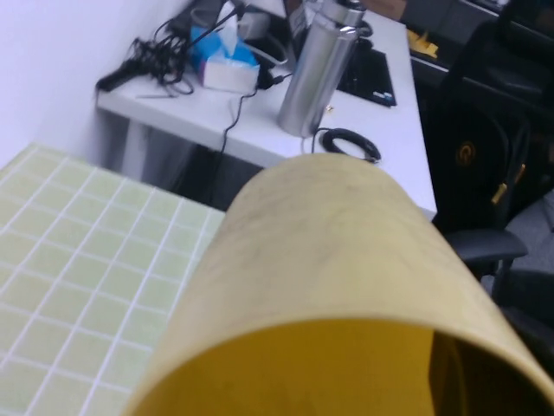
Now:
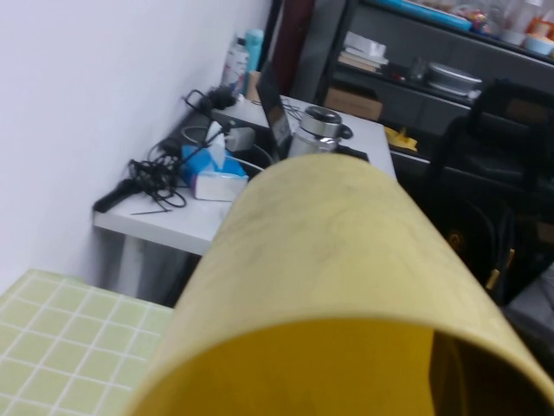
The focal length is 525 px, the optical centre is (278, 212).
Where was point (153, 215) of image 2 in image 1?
[159, 100]
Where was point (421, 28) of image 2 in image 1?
out of view
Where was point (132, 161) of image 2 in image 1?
[137, 40]
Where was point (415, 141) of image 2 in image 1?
[435, 47]
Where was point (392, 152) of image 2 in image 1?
[412, 58]
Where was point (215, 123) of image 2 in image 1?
[227, 4]
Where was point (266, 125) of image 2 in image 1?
[282, 13]
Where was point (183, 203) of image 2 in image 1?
[190, 90]
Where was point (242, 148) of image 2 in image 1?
[255, 36]
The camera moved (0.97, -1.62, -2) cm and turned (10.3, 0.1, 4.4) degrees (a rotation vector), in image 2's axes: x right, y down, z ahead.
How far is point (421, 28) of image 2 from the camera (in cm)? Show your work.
Match in image 1: out of view, so can't triangulate
Depth: about 213.9 cm
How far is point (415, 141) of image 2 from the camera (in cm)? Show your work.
Match in image 1: (435, 47)
Lens distortion: small
Corrected for the turn = (435, 47) rotated by (-10.3, -0.1, -4.4) degrees = (419, 135)
Shift in y = 135 - 141 = -6 px, too small to triangulate
Depth: about 220.6 cm
